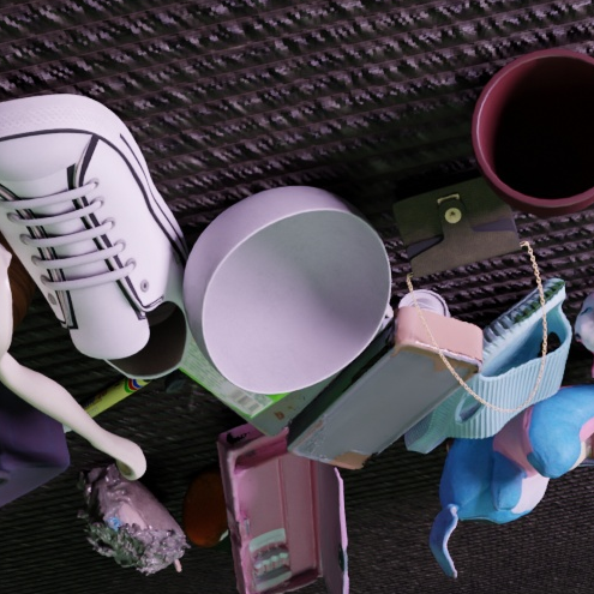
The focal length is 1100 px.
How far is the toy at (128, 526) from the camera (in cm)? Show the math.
Edges: (82, 475), (179, 571)
Real span ≈ 13.4 cm
Span in the image = sqrt((179 - 82)^2 + (571 - 475)^2) = 136 px
Distance = focal length * real span / span in the image = 1100 * 13.4 / 136 = 108.4 cm
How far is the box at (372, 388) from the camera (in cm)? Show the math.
Edges: (458, 320), (319, 462)
Real span ≈ 15.3 cm
Span in the image = sqrt((458 - 319)^2 + (462 - 320)^2) = 199 px
Distance = focal length * real span / span in the image = 1100 * 15.3 / 199 = 84.6 cm
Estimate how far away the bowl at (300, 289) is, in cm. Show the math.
Edges: (183, 287), (392, 287)
Real span ≈ 13.3 cm
Span in the image = 392 - 183 = 209 px
Distance = focal length * real span / span in the image = 1100 * 13.3 / 209 = 70.0 cm
